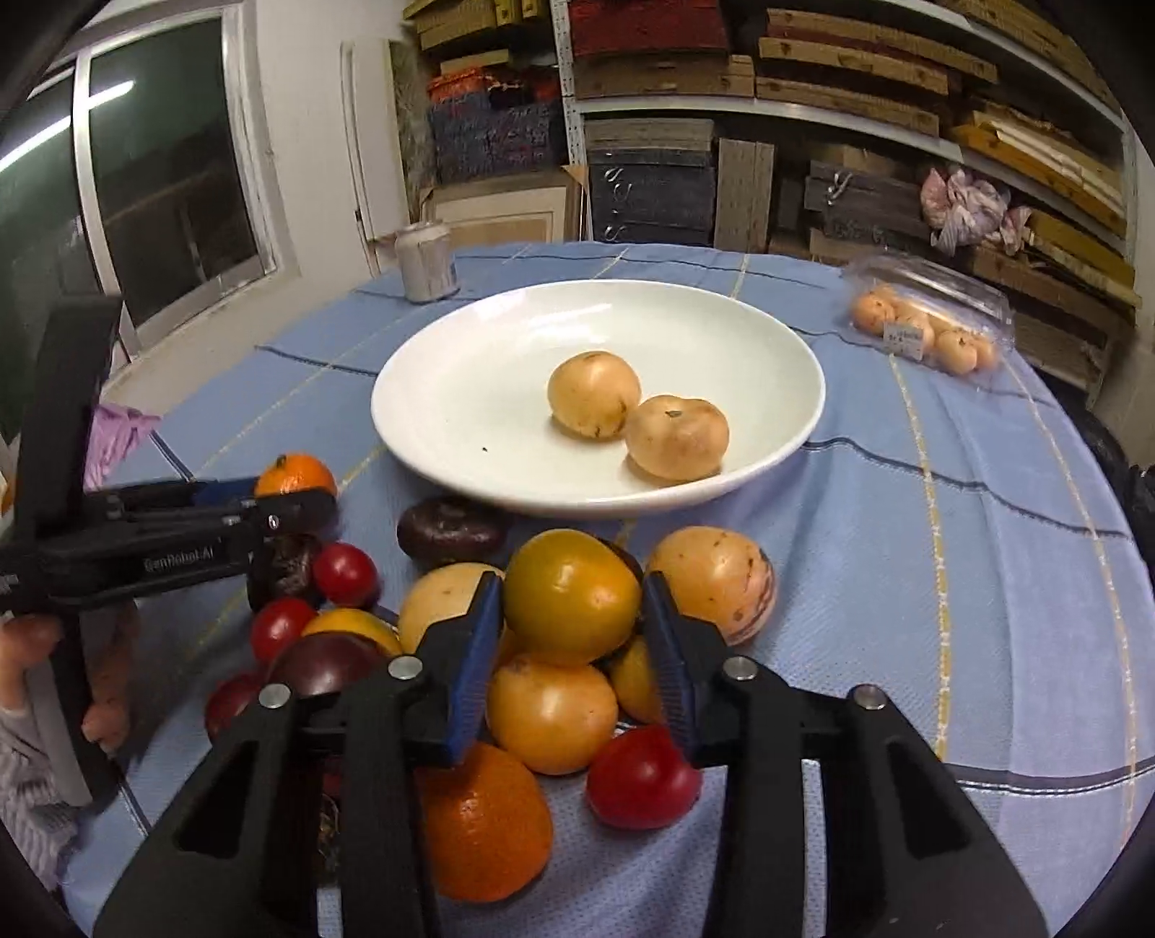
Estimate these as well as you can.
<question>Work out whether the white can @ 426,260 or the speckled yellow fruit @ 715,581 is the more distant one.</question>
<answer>The white can.</answer>
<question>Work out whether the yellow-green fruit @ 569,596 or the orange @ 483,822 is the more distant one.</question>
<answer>The yellow-green fruit.</answer>
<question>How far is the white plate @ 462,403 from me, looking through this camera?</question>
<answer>26.7 centimeters.</answer>
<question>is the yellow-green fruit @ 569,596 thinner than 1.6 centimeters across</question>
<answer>No.</answer>
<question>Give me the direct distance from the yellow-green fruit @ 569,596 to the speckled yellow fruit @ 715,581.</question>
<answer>4.5 centimeters.</answer>
